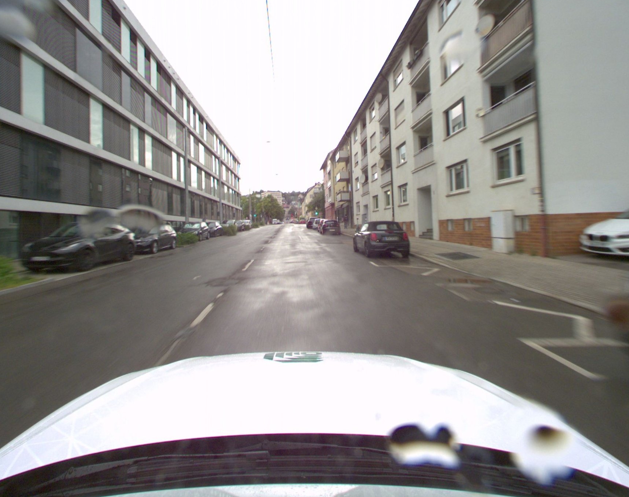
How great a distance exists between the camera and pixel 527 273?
29.8 feet

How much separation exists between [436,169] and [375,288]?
43.0 feet

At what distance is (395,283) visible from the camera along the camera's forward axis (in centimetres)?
839

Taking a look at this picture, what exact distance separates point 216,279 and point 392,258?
730 centimetres

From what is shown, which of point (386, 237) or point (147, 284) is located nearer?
point (147, 284)

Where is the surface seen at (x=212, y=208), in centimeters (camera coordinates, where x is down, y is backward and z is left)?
(-604, -5230, 1547)

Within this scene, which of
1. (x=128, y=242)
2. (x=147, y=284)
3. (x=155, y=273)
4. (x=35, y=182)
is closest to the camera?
(x=147, y=284)

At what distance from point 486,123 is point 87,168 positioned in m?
20.9

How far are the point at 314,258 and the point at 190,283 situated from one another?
583 cm

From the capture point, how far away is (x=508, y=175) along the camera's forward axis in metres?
13.2

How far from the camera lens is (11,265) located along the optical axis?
886 centimetres

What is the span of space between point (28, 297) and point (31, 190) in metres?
11.2

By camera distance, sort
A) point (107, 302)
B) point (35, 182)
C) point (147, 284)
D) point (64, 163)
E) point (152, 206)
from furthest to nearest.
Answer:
1. point (152, 206)
2. point (64, 163)
3. point (35, 182)
4. point (147, 284)
5. point (107, 302)

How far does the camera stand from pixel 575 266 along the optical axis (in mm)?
11175

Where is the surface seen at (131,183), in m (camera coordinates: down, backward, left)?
(-4.81, -25.51, 13.79)

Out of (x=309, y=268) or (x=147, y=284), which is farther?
(x=309, y=268)

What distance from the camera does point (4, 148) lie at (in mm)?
13691

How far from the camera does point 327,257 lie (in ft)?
45.8

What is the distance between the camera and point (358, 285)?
8241 mm

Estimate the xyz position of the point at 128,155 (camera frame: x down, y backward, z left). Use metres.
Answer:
(-6.75, -24.96, 13.84)

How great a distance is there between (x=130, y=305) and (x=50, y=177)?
48.2 ft

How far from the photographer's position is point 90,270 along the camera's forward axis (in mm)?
11139

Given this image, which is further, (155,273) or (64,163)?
(64,163)
